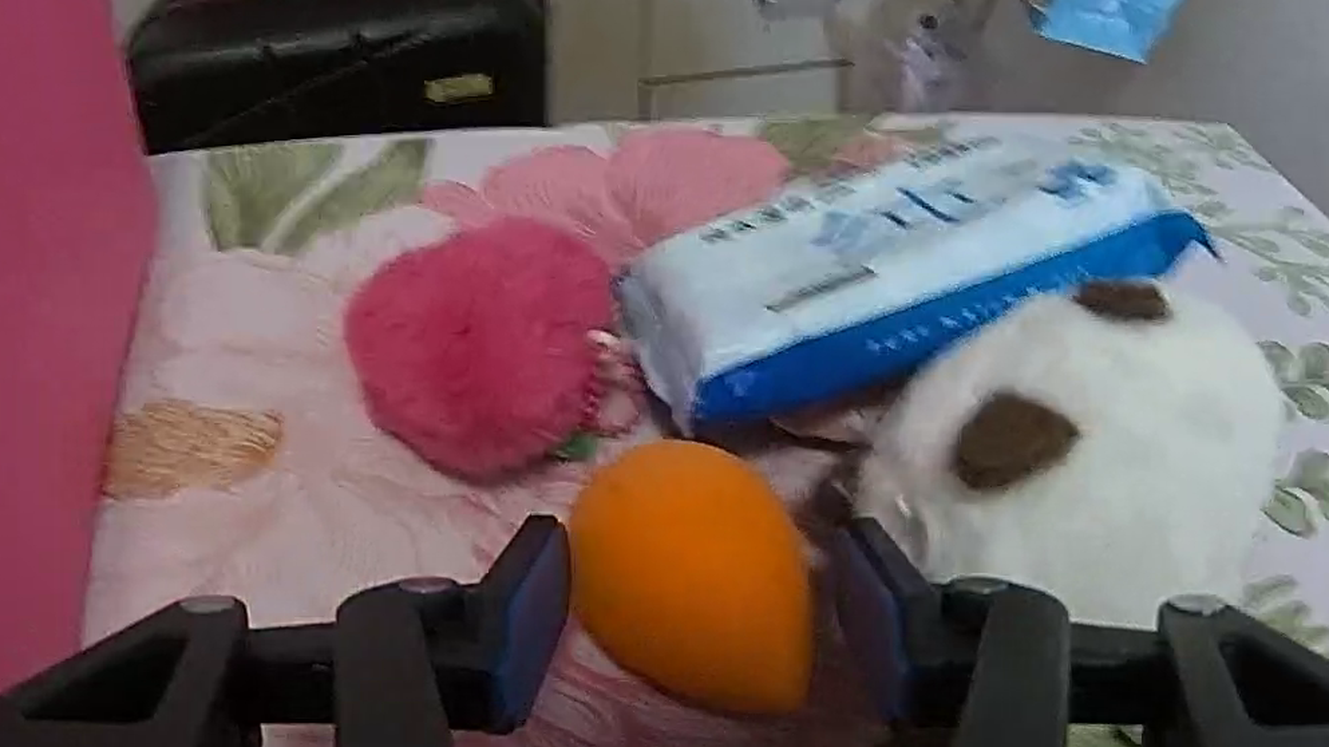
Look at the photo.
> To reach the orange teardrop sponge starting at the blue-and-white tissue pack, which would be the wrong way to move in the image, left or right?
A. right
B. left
A
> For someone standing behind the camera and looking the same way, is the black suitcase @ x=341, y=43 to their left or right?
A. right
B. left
B
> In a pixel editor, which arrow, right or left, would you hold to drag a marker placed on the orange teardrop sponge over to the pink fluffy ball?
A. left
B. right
A
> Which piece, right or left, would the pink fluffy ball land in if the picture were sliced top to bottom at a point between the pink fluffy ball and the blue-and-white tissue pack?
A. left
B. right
A
